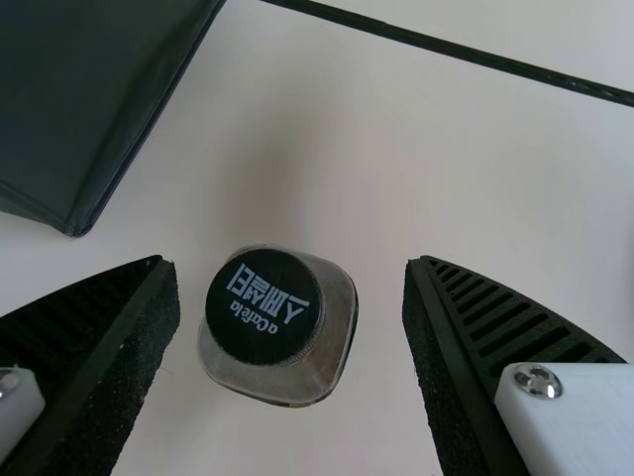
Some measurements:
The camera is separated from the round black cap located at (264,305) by 4.7 in.
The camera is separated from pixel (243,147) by 12.6 in.
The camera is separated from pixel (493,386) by 2.9 in.
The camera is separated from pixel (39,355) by 3.0 in.
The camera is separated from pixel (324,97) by 13.2 in.
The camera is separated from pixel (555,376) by 2.6 in.
